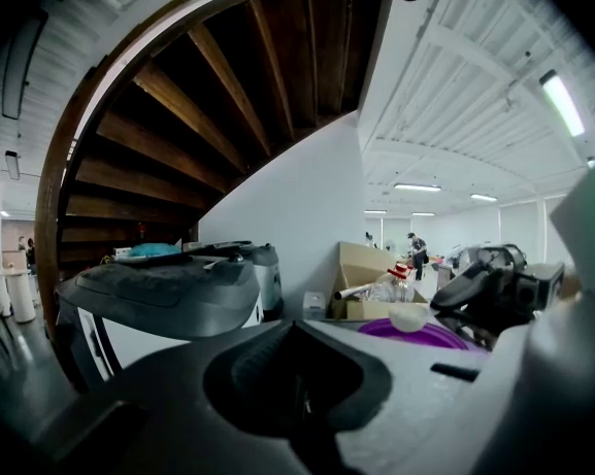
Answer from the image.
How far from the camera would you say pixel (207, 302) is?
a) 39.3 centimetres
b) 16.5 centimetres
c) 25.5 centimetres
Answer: c
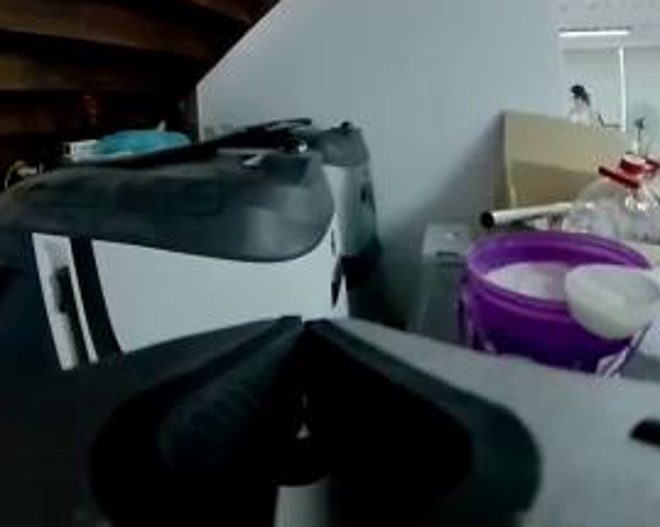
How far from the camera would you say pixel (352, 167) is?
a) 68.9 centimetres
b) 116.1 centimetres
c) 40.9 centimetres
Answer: b
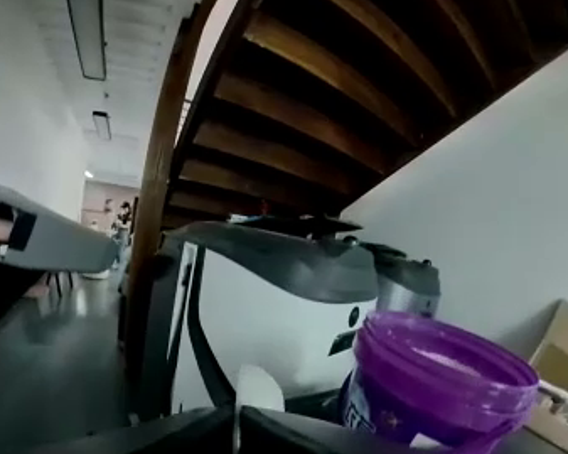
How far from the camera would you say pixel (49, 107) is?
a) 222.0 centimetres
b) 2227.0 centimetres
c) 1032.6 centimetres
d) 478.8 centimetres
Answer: a
